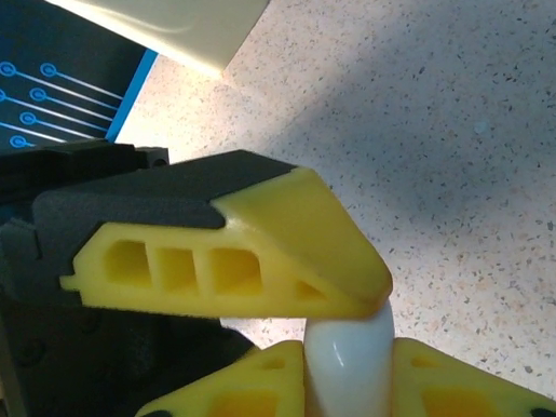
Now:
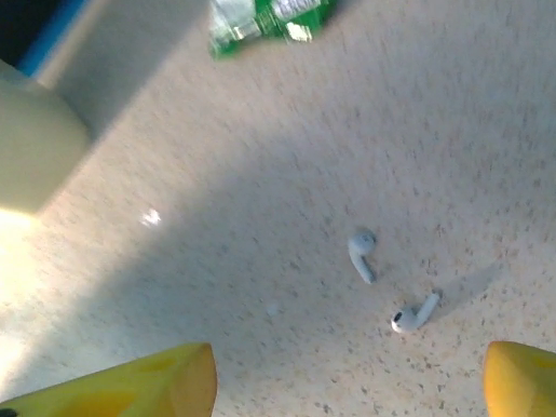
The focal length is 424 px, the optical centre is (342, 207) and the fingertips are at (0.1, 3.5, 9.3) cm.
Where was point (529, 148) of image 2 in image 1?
out of view
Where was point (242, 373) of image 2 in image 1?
[445, 193]
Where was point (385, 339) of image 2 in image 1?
out of view
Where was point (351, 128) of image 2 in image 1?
out of view
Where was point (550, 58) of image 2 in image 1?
out of view
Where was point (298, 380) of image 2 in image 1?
[514, 198]
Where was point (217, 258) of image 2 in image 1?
[413, 82]
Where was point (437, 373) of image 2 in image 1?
out of view
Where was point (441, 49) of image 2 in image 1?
out of view
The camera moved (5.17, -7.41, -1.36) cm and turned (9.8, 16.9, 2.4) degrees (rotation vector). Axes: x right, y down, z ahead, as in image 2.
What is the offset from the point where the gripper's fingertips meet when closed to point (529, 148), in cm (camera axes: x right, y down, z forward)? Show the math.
Same point in image 1: out of view, so can't triangulate
Estimated depth: about 25.6 cm
Right of the camera = (x - centre x) * depth / focal length = (529 - 342) * 25.6 / 424 = 11.3 cm
Down from the camera = (y - centre y) * depth / focal length = (148 - 207) * 25.6 / 424 = -3.6 cm
Offset = (right, down, depth) - fingertips = (11.3, -3.6, 25.6) - (0.1, 3.5, 9.3) = (11.2, -7.1, 16.3) cm
Between the fingers? no
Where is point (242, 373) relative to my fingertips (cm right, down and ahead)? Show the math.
Same point in image 1: (445, 193)
Lens distortion: small
With the camera's turn undone = (445, 193) rotated by (-9.8, -16.9, -2.4) degrees = (319, 264)
Shift in y = 264 - 373 = -109 px
Pixels from centre = 264 - 207 = 57 px
Depth = (focal length * move down - pixels from centre * move ahead) / shift = (424 * (-7.41) - 57 * (-1.36)) / (-109) = (-3141.84 - (-77.52)) / (-109) = -3064.32 / (-109) = 28.1 cm
Right of the camera = (x - centre x) * depth / focal length = (242 - 342) * 28.1 / 424 = -6.6 cm
Down from the camera = (y - centre y) * depth / focal length = (373 - 207) * 28.1 / 424 = 11.0 cm
Offset = (right, down, depth) - fingertips = (-6.6, 11.0, 28.1) - (0.1, 3.5, 9.3) = (-6.7, 7.5, 18.8) cm
Between the fingers? no
